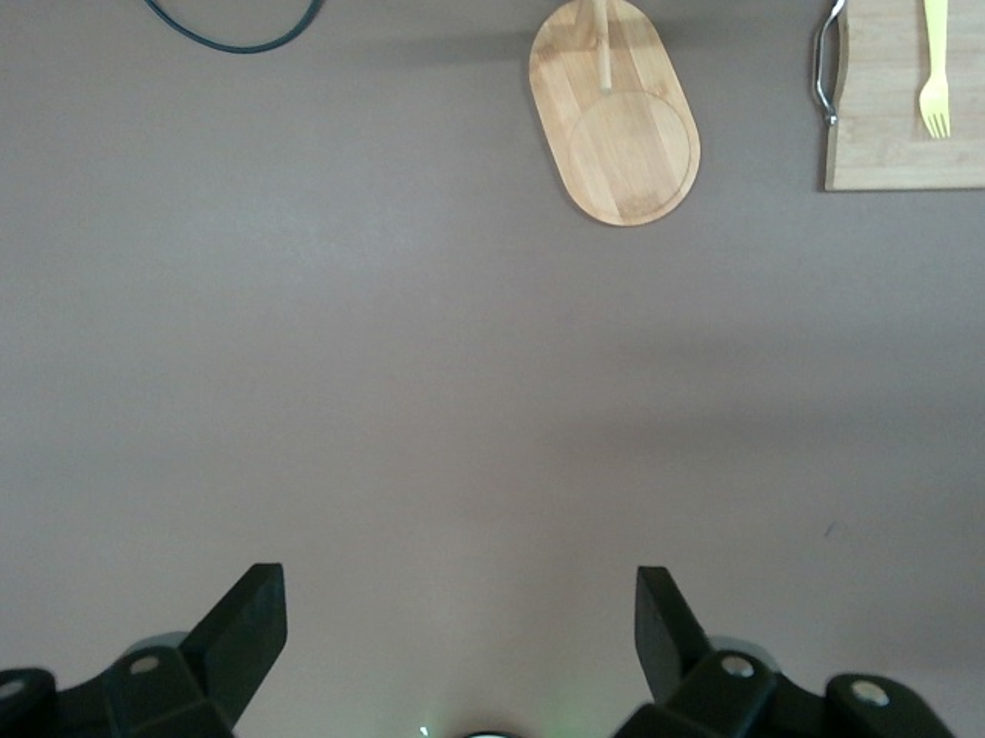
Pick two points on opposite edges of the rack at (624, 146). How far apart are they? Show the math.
Actual size ≈ 13.7 cm
Edge pixels: (545, 135), (680, 86)
Apparent size = √((680 − 545)² + (135 − 86)²) = 144 px
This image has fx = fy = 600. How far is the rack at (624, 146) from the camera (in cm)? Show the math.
Distance = focal length × actual size / apparent size = 600 × 13.7 / 144 = 57.1 cm
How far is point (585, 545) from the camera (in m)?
0.661
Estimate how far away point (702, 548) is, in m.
0.659
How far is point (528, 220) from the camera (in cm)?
60.4
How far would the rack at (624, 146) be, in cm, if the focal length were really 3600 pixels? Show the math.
Distance = focal length × actual size / apparent size = 3600 × 13.7 / 144 = 342.5 cm
